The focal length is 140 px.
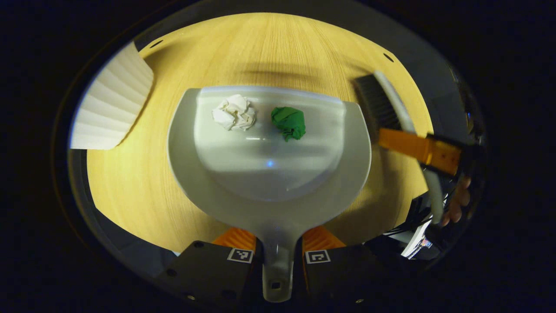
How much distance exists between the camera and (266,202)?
0.462ft

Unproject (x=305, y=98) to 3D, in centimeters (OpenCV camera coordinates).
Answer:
(3.4, -8.4, 14.9)

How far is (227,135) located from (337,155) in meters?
0.130

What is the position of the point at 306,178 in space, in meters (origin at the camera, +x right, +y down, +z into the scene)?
(0.032, 0.023, 0.153)

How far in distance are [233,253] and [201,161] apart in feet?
0.368

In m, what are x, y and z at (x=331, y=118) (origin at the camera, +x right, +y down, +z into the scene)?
(0.067, -0.059, 0.156)

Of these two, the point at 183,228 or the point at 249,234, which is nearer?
the point at 249,234

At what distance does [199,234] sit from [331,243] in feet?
0.573

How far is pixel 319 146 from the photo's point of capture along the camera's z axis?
0.155m

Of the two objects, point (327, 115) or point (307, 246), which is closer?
point (307, 246)

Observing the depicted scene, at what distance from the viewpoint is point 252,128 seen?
0.478 feet

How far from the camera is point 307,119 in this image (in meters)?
0.153

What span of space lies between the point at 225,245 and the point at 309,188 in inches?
4.34

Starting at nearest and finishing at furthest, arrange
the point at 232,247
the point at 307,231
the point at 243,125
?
the point at 232,247
the point at 307,231
the point at 243,125

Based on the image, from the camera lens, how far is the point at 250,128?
14.5 cm

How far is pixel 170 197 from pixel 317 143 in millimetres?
209

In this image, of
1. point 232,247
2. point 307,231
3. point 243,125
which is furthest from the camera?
point 243,125

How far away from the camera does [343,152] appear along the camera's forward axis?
15.4 cm

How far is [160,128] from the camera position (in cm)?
13.6

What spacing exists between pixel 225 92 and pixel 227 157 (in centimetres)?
8.7

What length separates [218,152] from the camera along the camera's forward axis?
5.54 inches

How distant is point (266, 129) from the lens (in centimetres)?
14.8
